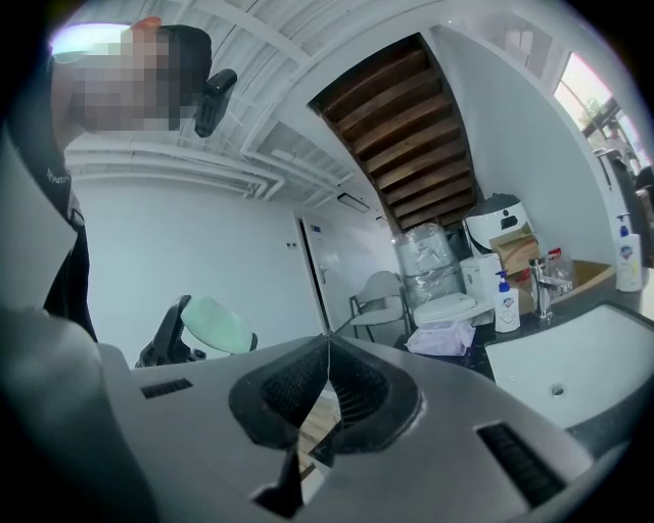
- point (411, 300) depth estimate: 1.4 m.
- camera range to point (301, 252): 2.4 m.
- est. distance point (423, 205) to point (411, 300): 1.4 m.
- point (278, 202) to point (297, 174) depth separation: 0.5 m.
